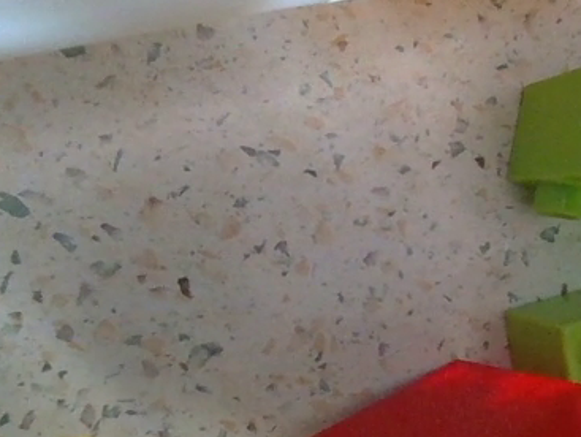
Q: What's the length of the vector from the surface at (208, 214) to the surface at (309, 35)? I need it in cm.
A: approx 3.6 centimeters
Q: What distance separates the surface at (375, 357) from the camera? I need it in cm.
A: I'd estimate 11.2 centimeters.
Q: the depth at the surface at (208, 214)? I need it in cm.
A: I'd estimate 10.6 centimeters.
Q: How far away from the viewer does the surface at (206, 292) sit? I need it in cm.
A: The camera is 10.6 centimeters from the surface at (206, 292).
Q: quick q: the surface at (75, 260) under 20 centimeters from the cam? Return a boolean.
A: True
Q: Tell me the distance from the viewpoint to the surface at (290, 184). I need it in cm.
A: The camera is 10.9 centimeters from the surface at (290, 184).
